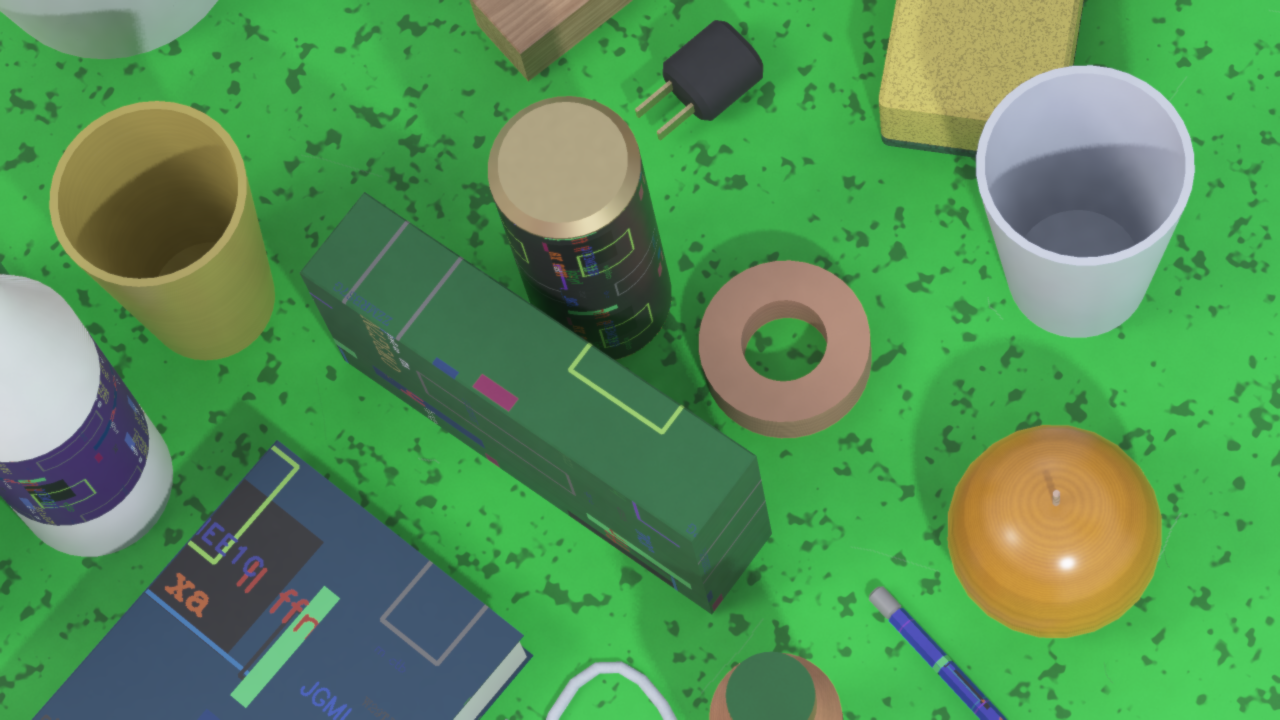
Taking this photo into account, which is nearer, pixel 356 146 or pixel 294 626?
pixel 294 626

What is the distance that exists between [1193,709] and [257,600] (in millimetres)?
339

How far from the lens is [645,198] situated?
47.69 inches

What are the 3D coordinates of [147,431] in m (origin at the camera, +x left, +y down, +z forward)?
(0.180, 0.026, 1.271)

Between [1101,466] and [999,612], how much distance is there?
0.206 ft

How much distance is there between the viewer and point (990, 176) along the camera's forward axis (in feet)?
4.02

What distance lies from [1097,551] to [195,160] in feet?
1.17

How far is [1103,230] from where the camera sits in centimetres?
130.3

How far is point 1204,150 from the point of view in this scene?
131.4cm

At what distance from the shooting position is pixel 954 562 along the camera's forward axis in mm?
1227

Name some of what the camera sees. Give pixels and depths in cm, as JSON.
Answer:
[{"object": "plug", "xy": [707, 74], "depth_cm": 131.8}, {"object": "box", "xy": [540, 402], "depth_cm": 120.5}]

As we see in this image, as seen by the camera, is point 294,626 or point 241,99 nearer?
point 294,626

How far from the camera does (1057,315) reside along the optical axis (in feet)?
4.16

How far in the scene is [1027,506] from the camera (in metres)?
1.20

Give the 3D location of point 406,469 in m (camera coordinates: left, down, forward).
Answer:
(0.087, 0.041, 1.301)

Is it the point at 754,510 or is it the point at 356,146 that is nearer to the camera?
the point at 754,510

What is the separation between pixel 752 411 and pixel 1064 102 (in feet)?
0.53

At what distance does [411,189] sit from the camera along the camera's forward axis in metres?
1.34
